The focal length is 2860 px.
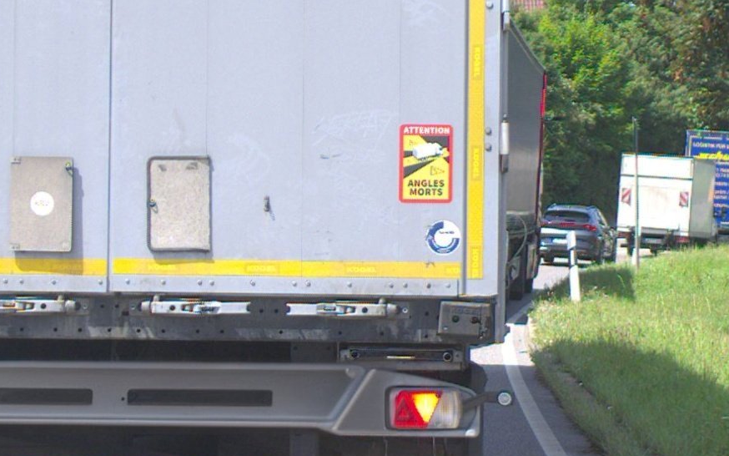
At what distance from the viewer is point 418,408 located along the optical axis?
9.31 metres

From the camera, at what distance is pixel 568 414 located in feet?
65.3

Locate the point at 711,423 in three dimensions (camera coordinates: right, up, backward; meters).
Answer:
(1.94, -1.08, -16.04)

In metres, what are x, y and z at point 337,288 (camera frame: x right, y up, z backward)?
(-0.09, -0.19, -9.12)

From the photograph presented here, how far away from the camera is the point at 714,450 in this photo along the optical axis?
14.1m

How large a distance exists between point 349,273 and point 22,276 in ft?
3.44

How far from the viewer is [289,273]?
9118 mm

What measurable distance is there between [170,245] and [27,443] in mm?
805

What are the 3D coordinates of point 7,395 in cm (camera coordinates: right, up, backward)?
(-118, -55, -941)

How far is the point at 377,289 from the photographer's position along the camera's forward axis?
29.9ft

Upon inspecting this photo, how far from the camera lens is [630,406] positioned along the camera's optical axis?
18299 mm

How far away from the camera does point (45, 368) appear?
11.5 meters

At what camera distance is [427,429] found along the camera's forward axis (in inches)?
365

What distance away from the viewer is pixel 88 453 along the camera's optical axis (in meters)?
9.97
